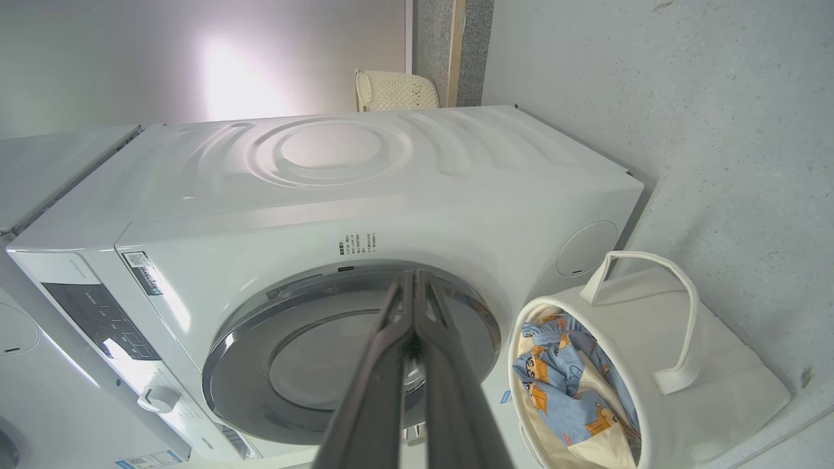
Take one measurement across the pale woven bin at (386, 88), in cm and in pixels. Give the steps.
True span ≈ 24.7 cm
Edges: (356, 90), (434, 87)
Apparent span = sqrt((434 - 356)^2 + (90 - 87)^2) = 78 px
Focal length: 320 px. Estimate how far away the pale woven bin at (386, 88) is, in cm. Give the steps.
Depth = focal length * true span / apparent span = 320 * 24.7 / 78 = 101.3 cm
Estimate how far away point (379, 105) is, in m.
0.950
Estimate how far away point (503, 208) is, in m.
0.434
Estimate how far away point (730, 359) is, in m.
0.354
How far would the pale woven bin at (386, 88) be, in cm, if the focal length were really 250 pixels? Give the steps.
Depth = focal length * true span / apparent span = 250 * 24.7 / 78 = 79.2 cm
